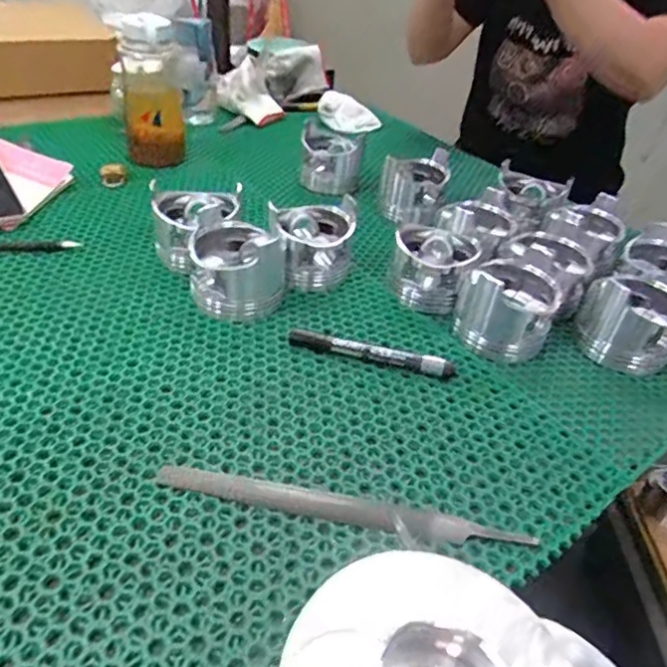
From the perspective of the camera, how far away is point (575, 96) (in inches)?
35.86

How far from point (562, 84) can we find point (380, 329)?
0.63 metres

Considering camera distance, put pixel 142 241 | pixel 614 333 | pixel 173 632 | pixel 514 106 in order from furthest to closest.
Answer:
1. pixel 514 106
2. pixel 142 241
3. pixel 614 333
4. pixel 173 632

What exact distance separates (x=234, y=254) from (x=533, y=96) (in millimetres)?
643

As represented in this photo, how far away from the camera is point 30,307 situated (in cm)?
50.2

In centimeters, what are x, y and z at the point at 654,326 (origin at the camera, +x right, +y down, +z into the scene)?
(27.0, -0.6, 47.3)

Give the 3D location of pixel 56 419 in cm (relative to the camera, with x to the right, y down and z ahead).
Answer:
(-20.0, 6.2, 40.5)

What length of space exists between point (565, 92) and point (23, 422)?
92.1 cm

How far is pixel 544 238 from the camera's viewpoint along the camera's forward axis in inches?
23.29

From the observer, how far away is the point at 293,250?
1.765 feet

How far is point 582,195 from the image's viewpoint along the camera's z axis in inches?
46.83

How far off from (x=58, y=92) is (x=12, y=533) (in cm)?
79.0

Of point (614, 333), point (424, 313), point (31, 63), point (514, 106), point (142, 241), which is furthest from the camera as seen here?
point (514, 106)

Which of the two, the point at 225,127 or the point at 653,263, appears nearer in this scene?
the point at 653,263

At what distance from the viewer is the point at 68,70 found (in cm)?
87.5

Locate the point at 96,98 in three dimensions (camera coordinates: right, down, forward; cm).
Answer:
(-38.4, -38.1, 91.0)

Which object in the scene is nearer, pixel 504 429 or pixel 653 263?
pixel 504 429

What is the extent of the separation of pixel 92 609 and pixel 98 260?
1.206 feet

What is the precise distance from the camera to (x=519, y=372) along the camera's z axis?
498 mm

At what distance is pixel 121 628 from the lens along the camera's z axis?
29.9 cm

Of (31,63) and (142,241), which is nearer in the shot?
(142,241)

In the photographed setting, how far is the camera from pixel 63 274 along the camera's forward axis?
54.9cm

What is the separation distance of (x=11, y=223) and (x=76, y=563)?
420 millimetres
